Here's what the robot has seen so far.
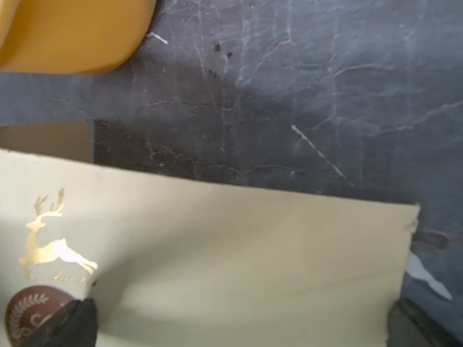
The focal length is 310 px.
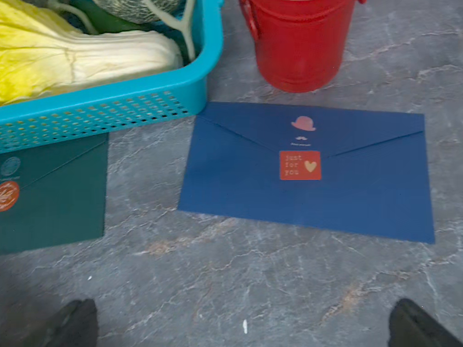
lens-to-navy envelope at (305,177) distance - 11 inches.
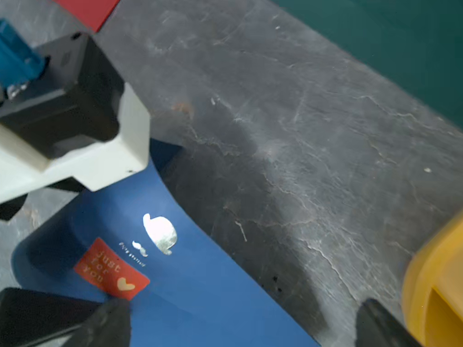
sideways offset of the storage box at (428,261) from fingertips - 3 inches right.
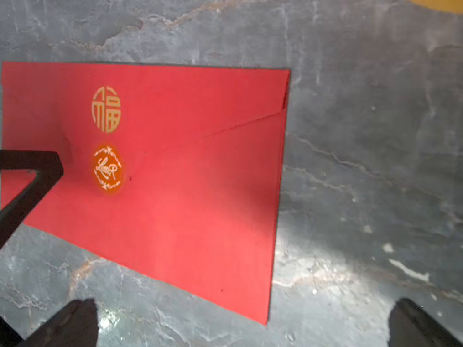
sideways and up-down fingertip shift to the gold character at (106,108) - 3 inches left, 1 inch up.
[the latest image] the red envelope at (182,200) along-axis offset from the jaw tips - 3 inches.
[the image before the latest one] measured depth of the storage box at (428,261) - 5 inches.
